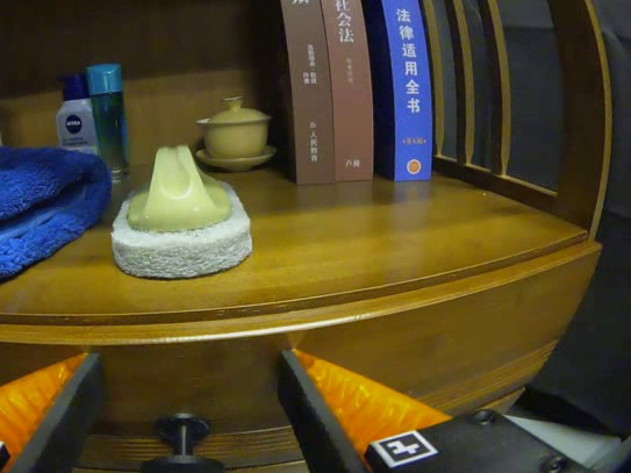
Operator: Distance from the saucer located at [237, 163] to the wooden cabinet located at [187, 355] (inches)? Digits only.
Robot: 10.8
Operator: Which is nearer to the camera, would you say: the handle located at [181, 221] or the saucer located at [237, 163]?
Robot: handle
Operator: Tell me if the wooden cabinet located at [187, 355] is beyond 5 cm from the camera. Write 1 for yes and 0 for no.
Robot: 1
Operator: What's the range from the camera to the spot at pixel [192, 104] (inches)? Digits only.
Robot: 16.5
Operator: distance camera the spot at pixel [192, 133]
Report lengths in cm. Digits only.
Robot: 43.5
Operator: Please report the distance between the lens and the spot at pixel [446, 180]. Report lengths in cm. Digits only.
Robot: 33.7
